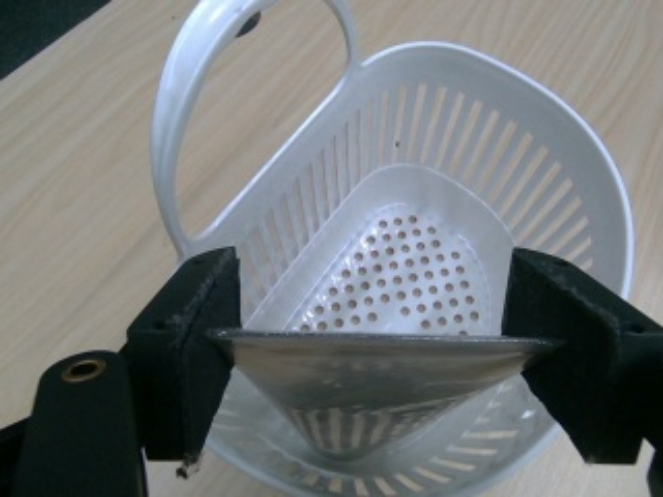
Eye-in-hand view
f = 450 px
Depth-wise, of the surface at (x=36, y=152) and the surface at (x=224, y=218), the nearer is the surface at (x=224, y=218).
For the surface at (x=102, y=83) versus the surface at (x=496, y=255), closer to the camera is the surface at (x=496, y=255).
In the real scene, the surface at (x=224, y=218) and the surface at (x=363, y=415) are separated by 7.6 cm, point to point.
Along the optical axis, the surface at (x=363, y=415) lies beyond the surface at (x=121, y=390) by 2.8 cm.
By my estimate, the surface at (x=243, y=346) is 6.9 cm from the camera.
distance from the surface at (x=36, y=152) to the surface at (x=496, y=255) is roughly 27.9 cm
